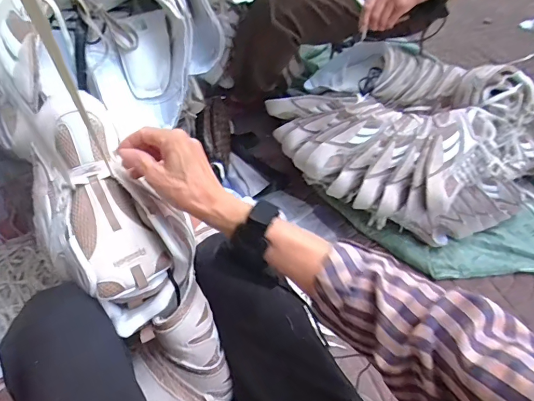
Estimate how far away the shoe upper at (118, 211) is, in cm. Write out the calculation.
Edge pixels: (38, 111), (180, 306)
Actual size ≈ 26.5 cm
Size in pixels = √((180 − 38)² + (306 − 111)²) = 241 px
Focal length ≈ 410 px
Distance = focal length × actual size ÷ size in pixels = 410 × 26.5 ÷ 241 = 45.1 cm
